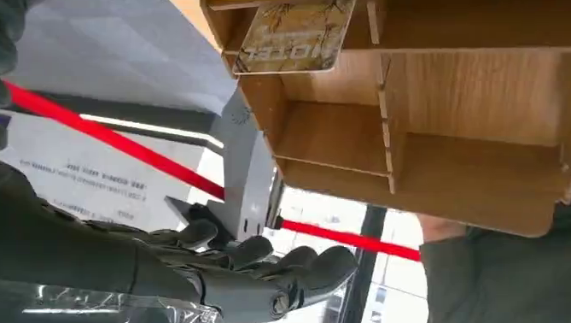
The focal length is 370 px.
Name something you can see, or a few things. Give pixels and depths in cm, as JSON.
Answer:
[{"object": "card", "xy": [294, 34], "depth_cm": 17.9}]

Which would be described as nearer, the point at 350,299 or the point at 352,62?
the point at 352,62

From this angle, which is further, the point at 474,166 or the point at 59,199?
the point at 59,199

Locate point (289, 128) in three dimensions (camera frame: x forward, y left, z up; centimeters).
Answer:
(31.4, -0.3, 2.8)

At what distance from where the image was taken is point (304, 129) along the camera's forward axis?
0.308m

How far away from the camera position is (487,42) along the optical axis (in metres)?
0.173

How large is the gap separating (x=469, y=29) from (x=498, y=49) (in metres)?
0.017

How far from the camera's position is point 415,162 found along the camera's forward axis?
0.290 metres

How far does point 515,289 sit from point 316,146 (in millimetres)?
622

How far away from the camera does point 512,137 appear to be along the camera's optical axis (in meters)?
0.265

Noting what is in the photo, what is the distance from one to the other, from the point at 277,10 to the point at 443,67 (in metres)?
0.116

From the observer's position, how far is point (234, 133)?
1465 millimetres

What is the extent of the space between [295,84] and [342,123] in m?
0.051

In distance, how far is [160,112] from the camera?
3.491 metres

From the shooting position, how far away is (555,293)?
68.8cm

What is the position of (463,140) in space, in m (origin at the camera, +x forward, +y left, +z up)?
(0.283, -0.130, 0.016)

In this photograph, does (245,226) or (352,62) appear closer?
(352,62)

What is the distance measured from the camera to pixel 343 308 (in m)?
3.328
